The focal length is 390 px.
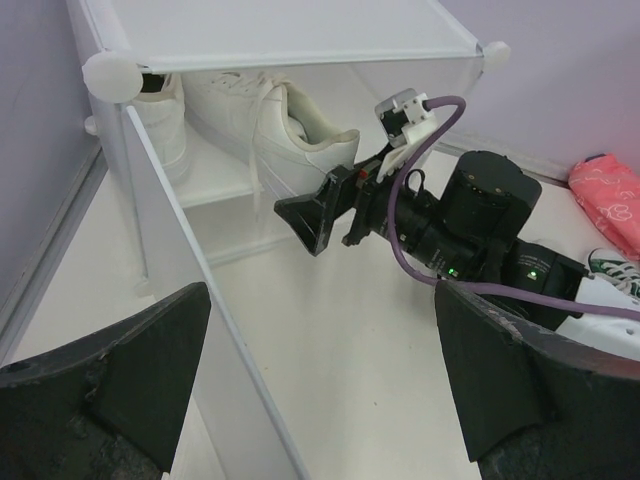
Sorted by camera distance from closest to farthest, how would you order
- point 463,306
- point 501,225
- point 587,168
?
point 463,306 → point 501,225 → point 587,168

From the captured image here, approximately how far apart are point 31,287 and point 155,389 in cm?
54.0

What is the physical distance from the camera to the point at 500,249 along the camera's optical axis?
1.052 ft

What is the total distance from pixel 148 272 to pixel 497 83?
0.712 meters

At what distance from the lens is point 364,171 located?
35.2cm

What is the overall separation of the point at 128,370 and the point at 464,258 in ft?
0.993

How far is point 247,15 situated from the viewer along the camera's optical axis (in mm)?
353

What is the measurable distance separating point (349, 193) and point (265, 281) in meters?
0.252

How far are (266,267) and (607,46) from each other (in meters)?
0.710

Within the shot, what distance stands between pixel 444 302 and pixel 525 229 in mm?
750

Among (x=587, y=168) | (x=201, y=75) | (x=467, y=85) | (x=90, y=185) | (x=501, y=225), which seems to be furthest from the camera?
(x=587, y=168)

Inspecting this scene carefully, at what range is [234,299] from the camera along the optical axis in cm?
53.8

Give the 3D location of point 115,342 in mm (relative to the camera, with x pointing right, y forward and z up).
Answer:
(-48, 89, -24)

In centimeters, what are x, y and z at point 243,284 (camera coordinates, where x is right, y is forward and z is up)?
(-11.8, 55.4, -6.4)

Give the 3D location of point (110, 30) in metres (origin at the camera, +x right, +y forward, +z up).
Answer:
(-0.161, 0.287, 0.155)

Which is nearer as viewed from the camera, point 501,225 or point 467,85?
point 501,225

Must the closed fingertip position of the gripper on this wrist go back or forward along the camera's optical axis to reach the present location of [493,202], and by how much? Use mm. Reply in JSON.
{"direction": "forward", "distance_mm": 147}

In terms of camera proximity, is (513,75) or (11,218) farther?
(513,75)

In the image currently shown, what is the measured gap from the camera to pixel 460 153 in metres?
0.866

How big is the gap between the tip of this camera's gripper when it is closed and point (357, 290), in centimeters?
46.0

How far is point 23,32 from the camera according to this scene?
432mm

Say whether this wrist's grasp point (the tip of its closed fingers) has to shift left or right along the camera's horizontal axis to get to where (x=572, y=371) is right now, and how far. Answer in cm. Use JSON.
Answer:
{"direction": "right", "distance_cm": 4.5}

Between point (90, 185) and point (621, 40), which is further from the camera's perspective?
point (621, 40)

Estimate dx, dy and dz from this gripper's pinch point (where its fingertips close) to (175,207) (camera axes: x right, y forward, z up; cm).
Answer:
(-8.4, 7.3, 3.7)

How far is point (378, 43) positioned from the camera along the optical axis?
39.3 cm

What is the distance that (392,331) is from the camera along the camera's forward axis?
583 mm

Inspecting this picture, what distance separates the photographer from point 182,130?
1.252ft
